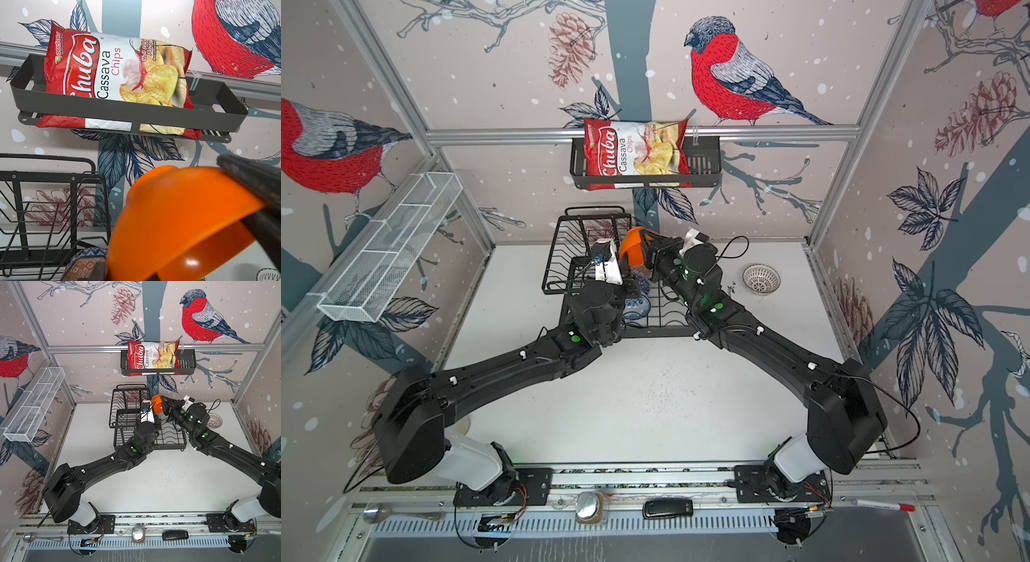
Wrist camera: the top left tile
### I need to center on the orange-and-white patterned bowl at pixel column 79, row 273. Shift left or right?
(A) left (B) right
(A) left

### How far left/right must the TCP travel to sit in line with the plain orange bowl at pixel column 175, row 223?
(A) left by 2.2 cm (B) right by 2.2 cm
(B) right by 2.2 cm

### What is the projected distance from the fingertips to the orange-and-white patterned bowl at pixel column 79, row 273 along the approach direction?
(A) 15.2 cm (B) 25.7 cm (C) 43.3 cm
(A) 15.2 cm

